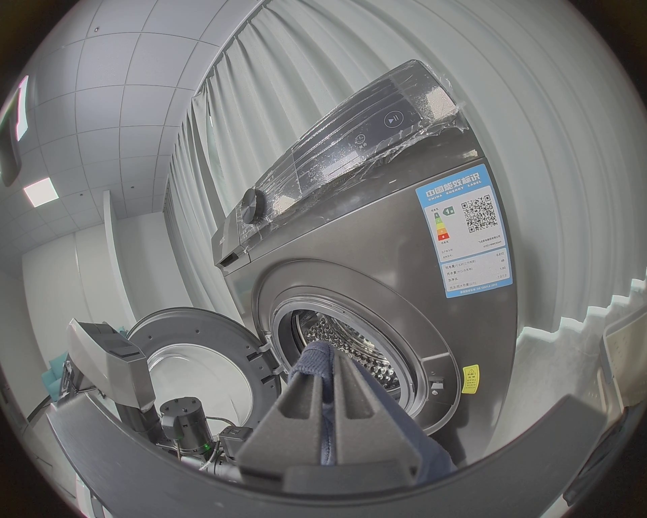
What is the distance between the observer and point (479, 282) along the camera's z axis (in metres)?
0.13

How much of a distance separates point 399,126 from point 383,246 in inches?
4.53

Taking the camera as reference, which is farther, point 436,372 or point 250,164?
point 250,164

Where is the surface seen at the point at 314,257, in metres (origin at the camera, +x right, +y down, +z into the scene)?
(-0.012, -0.002, 0.234)

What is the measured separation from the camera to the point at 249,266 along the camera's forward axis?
34.4 cm

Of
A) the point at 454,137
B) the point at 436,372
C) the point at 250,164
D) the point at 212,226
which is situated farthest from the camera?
the point at 212,226

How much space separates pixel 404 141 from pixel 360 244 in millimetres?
111

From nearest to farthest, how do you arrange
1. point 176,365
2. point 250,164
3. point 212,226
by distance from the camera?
point 176,365 < point 250,164 < point 212,226

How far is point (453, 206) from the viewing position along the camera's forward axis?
0.13 meters

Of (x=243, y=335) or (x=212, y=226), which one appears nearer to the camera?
(x=243, y=335)

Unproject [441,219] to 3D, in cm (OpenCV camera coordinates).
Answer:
(10.4, -3.5, 13.5)

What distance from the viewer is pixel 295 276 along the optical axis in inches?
11.22

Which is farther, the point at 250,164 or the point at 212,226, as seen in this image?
the point at 212,226

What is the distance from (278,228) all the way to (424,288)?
0.678ft

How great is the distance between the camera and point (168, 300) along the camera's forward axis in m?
2.64

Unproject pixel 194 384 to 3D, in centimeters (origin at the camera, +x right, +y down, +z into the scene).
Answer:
(-31.3, 30.5, 30.4)

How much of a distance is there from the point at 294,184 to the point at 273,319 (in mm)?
279

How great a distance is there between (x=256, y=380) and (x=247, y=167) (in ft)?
3.98

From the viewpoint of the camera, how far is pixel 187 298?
9.555 ft

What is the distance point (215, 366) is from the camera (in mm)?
340

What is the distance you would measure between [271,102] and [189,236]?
2.07 m

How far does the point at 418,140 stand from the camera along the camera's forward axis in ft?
0.39

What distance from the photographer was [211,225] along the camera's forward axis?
61.48 inches
